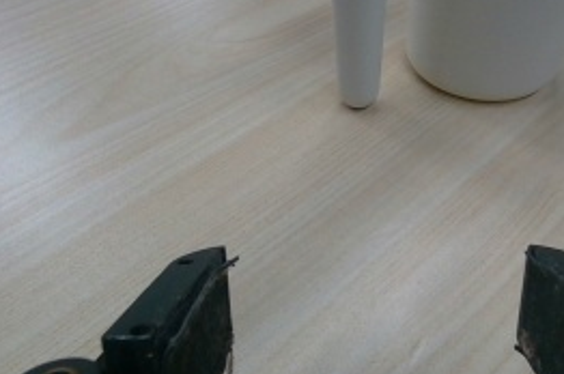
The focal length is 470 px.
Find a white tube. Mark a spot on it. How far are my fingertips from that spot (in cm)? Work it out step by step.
Where the fingertips would meet: pixel (382, 269), depth ≈ 11.2 cm
White tube: pixel (354, 76), depth ≈ 18.6 cm
Forward = object depth − fingertip depth = 18.6 − 11.2 = 7.4 cm
Right of the fingertips ≈ -0.4 cm
Down from the fingertips ≈ -7.3 cm
Straight-line distance = √(forward² + right² + down²) = √(7.4² + (-0.4)² + (-7.3)²) = 10.4 cm
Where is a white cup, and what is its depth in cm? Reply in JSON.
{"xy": [489, 33], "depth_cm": 17.7}
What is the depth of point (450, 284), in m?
0.148
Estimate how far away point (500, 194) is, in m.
0.171
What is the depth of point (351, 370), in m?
0.131
